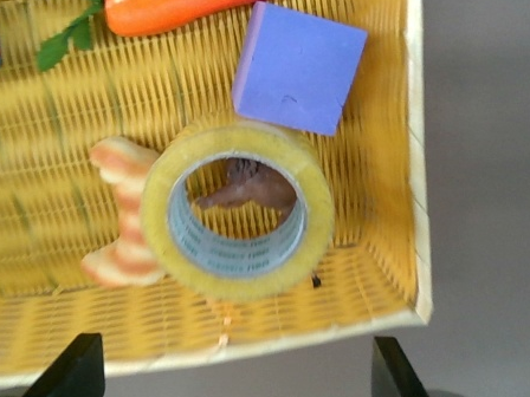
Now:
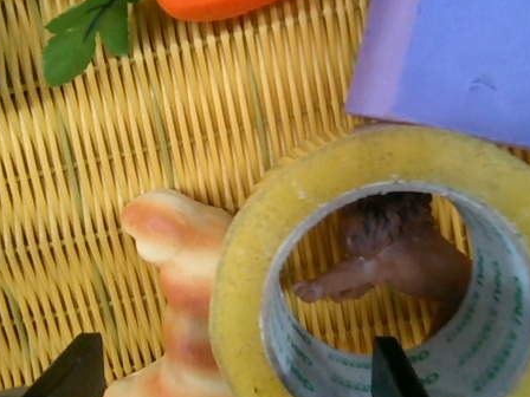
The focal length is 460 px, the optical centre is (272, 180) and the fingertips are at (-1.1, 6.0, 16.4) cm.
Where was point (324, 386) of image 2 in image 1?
[204, 253]
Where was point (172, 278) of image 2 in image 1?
[122, 192]
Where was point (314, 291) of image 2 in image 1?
[207, 202]
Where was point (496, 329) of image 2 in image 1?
[296, 225]
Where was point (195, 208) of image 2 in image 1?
[137, 151]
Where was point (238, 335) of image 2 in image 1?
[154, 225]
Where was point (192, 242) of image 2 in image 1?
[134, 172]
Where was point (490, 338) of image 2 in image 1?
[293, 230]
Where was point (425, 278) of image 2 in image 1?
[270, 197]
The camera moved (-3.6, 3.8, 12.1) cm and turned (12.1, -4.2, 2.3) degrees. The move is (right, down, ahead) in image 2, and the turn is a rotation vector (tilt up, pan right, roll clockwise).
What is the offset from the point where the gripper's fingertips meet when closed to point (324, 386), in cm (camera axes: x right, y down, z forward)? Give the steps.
Match in image 1: (204, 253)
Lens distortion: small
Without the rotation = (204, 253) rotated by (-12.1, 4.2, -2.3) degrees = (240, 359)
Shift in x = 240 − 324 = -84 px
Pixels from centre = 240 − 272 = -32 px
Depth = (focal length × move right − pixels from centre × move ahead) / shift = (460 × (-3.6) − (-32) × 12.1) / (-84) = (-1656 − (-387.2)) / (-84) = -1268.8 / (-84) = 15.1 cm
Right of the camera = (x − centre x) × depth / focal length = (324 − 272) × 15.1 / 460 = 1.7 cm
Down from the camera = (y − centre y) × depth / focal length = (386 − 180) × 15.1 / 460 = 6.8 cm
Offset = (right, down, depth) − fingertips = (1.7, 6.8, 15.1) − (-1.1, 6.0, 16.4) = (2.8, 0.8, -1.3) cm
Would the fingertips close on that exact spot? maybe
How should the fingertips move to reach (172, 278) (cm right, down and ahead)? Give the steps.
Match in image 1: (122, 192)
Lens distortion: small, but there's too little parallax to triangulate reliably
Depth by eye ≈ 18.6 cm
Right of the camera = (x − centre x) × depth / focal length = (172 − 272) × 18.6 / 460 = -4.0 cm
Down from the camera = (y − centre y) × depth / focal length = (278 − 180) × 18.6 / 460 = 4.0 cm
Offset = (right, down, depth) − fingertips = (-4.0, 4.0, 18.6) − (-1.1, 6.0, 16.4) = (-2.9, -2.0, 2.2) cm
Would the fingertips close on that exact spot? no
